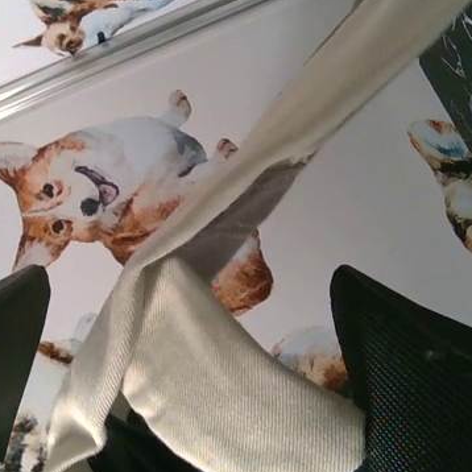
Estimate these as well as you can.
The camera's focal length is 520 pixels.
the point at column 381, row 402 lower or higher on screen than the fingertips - lower
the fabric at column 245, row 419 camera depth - 13 cm
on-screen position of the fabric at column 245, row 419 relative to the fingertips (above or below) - below
